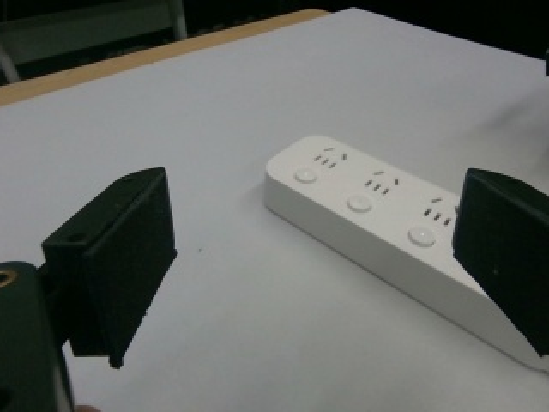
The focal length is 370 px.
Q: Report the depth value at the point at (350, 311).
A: Approximately 8.3 in
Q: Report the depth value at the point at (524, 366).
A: Approximately 7.3 in
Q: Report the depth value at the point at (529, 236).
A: Approximately 3.0 in
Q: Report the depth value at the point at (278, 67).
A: Approximately 18.5 in
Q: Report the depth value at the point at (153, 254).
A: Approximately 3.7 in
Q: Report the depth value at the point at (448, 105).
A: Approximately 15.6 in
